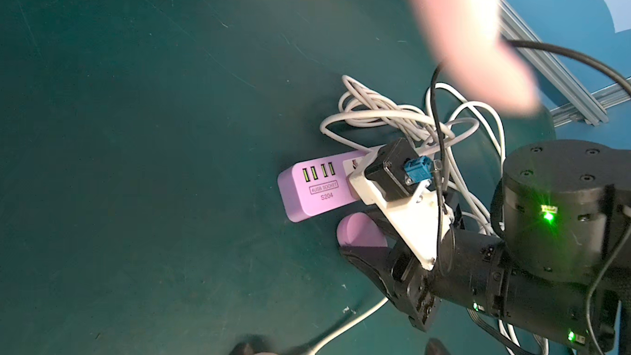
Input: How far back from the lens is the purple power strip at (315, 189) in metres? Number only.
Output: 0.29
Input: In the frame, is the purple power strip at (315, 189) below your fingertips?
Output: no
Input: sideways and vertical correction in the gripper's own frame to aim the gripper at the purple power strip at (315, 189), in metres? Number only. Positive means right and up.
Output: -0.02, -0.06
